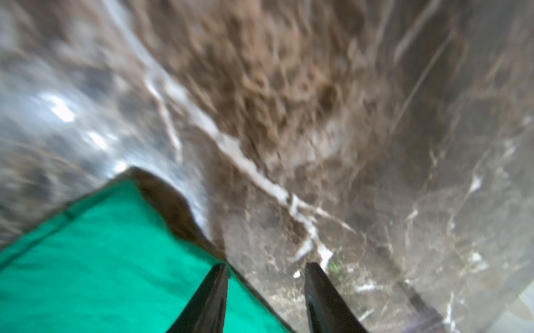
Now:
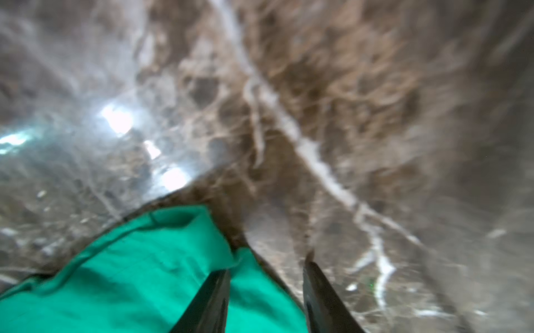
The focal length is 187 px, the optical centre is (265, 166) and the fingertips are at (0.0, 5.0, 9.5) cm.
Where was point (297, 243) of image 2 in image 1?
[236, 239]
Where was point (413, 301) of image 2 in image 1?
[353, 279]
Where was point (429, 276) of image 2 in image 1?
[364, 256]
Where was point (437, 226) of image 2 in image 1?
[365, 212]
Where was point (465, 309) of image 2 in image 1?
[397, 279]
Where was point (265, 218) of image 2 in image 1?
[198, 218]
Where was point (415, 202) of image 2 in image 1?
[342, 192]
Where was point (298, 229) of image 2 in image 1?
[235, 225]
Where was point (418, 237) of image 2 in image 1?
[349, 223]
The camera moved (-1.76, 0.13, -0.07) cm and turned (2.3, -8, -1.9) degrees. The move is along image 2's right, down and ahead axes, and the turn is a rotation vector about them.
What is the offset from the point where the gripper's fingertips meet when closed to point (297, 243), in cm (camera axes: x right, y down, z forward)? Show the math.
In image 1: (236, 239)
Lens distortion: small
Without the rotation = (236, 239) rotated by (-2.3, 8, 1.9) degrees = (260, 246)
Shift in x = 260 - 297 = -37 px
Pixels from centre = 260 - 265 = -5 px
Depth = (focal length * move right - pixels from centre * move ahead) / shift = (187 * (-1.76) - (-5) * (-0.07)) / (-37) = (-329.12 - 0.35) / (-37) = -329.47 / (-37) = 8.9 cm
Right of the camera ~ 1.5 cm
Down from the camera ~ 3.4 cm
Offset = (right, down, depth) - fingertips = (1.5, 3.4, 8.9) - (0.0, 5.0, 9.5) = (1.5, -1.6, -0.6) cm
Is that point where the fingertips would close? maybe
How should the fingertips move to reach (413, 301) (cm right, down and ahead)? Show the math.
In image 1: (353, 279)
Lens distortion: small
Without the rotation = (353, 279) rotated by (-2.3, 8, 1.9) degrees = (386, 303)
Shift in x = 386 - 413 = -27 px
Pixels from centre = 386 - 265 = 121 px
Depth = (focal length * move right - pixels from centre * move ahead) / shift = (187 * (-1.76) - 121 * (-0.07)) / (-27) = (-329.12 - (-8.47)) / (-27) = -320.65 / (-27) = 11.9 cm
Right of the camera ~ 9.5 cm
Down from the camera ~ 8.1 cm
Offset = (right, down, depth) - fingertips = (9.5, 8.1, 11.9) - (0.0, 5.0, 9.5) = (9.5, 3.1, 2.4) cm
Is that point where the fingertips would close? no
